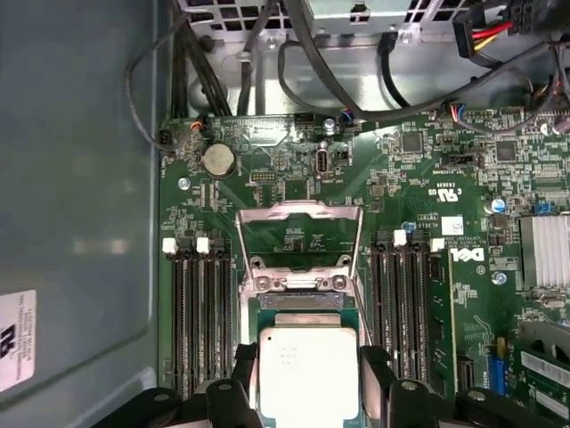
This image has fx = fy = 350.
* **farther from camera (the spot at pixel x=188, y=137 vs the case wall at x=79, y=178):** spot at pixel x=188, y=137
* **3D distance between the case wall at x=79, y=178 and the spot at pixel x=519, y=217 (cm):** 24.2
* **measured depth of the spot at pixel x=311, y=232 (cm):** 22.2
* **the spot at pixel x=120, y=197 distance from viewpoint (cm):** 18.5
* **the spot at pixel x=259, y=51 depth (cm):** 24.8
* **the spot at pixel x=302, y=133 camera depth (cm):** 22.7
